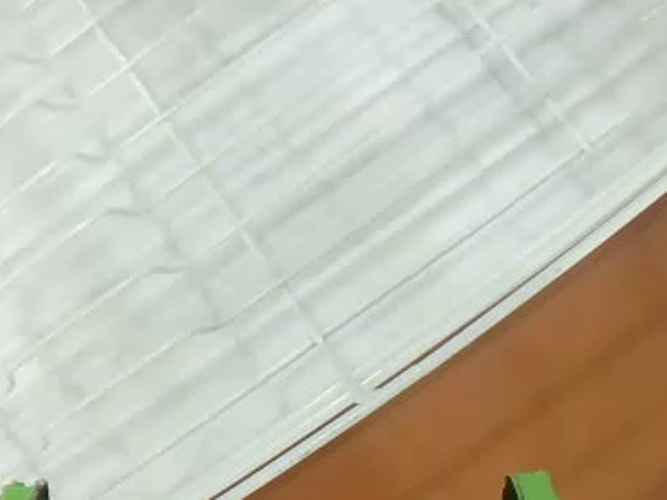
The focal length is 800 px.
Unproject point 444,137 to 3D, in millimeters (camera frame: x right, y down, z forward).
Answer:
(42, -43, 296)

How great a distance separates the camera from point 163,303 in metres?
0.293

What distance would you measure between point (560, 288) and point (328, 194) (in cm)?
9.3

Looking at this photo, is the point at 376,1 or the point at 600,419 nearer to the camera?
the point at 600,419

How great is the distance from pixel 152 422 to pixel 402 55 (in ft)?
0.554

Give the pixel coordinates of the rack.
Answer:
(229,158)

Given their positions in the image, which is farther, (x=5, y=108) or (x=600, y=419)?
(x=5, y=108)

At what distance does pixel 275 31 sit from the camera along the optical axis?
1.002 ft

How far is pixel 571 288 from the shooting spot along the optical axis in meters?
0.286

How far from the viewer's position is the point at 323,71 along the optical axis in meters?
0.302

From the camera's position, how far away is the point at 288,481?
28.1cm

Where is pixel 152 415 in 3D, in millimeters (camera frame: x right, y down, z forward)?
(-67, 62, 288)

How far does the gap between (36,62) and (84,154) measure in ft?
0.158

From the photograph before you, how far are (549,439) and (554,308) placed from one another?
48 millimetres

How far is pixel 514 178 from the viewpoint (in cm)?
29.3

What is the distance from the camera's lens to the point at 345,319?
0.946 feet

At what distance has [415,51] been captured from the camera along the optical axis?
0.989 feet
